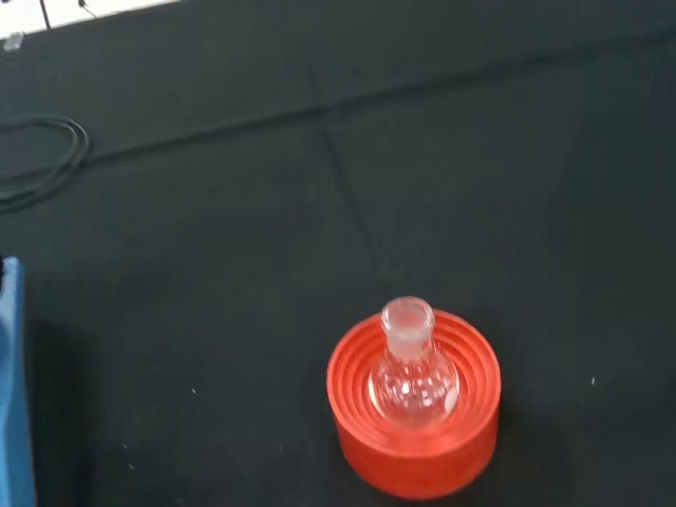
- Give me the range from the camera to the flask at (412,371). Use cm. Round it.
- Somewhere near 34 centimetres.
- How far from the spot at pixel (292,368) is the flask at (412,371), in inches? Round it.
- Roughly 4 inches.
